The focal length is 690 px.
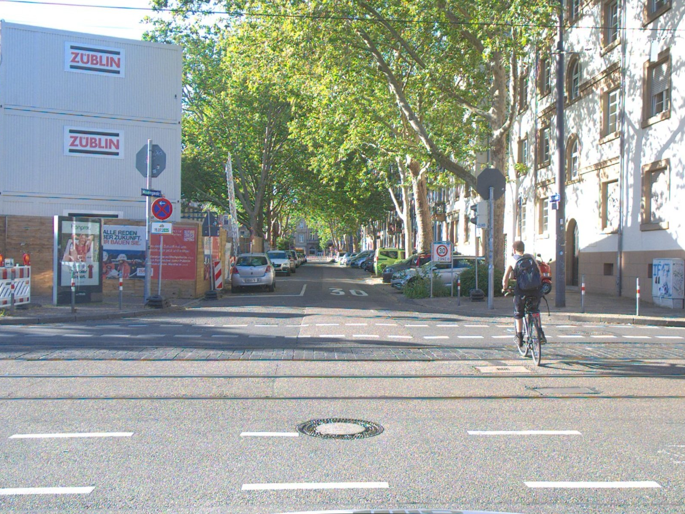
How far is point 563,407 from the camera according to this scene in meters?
7.02

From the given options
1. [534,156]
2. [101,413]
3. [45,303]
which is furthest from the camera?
[534,156]

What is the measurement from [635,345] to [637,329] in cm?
295

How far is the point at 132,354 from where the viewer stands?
11.1 m

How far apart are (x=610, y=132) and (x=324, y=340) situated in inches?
665

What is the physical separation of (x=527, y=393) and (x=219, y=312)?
12.2m

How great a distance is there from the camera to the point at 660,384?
853cm

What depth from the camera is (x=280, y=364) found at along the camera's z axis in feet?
32.6

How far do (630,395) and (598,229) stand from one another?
1883 centimetres

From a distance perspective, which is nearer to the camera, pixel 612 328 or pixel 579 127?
pixel 612 328

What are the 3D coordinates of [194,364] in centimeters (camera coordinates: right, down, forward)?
(-211, 146, 994)

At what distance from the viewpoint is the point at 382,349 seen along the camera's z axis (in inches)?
468

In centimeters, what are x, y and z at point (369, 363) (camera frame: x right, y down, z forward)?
(41, 151, 1029)

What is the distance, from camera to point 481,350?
11.5 meters

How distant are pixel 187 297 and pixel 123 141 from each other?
610cm

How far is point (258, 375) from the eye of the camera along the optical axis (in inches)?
361

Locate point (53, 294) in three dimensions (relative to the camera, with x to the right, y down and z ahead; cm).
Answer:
(-952, 118, 2326)

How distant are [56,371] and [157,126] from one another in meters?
17.9

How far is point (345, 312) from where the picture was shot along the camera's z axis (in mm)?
18865

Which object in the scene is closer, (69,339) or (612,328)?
(69,339)

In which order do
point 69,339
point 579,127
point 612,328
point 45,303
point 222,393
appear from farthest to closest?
point 579,127 > point 45,303 > point 612,328 > point 69,339 > point 222,393

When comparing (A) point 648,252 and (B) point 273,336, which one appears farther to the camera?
(A) point 648,252

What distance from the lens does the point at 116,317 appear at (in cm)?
1736
